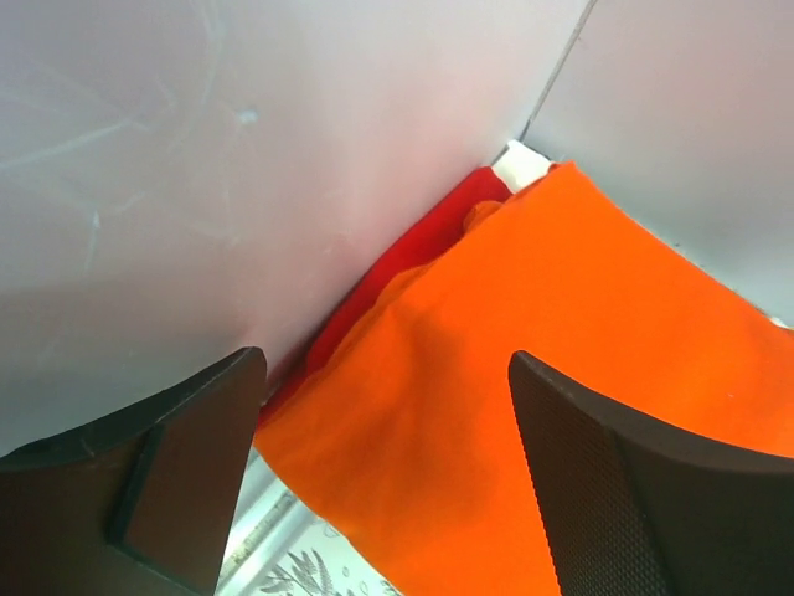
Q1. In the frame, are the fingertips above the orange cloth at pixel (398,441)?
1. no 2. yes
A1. 2.

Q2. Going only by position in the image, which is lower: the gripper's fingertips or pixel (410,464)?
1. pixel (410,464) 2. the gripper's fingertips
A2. 1.

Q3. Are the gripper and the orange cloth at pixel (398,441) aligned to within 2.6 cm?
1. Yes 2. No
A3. 2.

